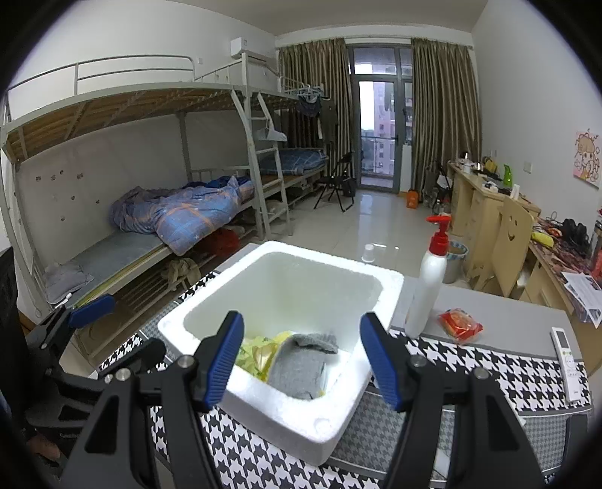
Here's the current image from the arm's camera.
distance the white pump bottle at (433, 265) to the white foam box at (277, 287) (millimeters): 210
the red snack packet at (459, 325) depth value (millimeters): 312
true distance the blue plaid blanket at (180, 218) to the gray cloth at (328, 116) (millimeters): 2838
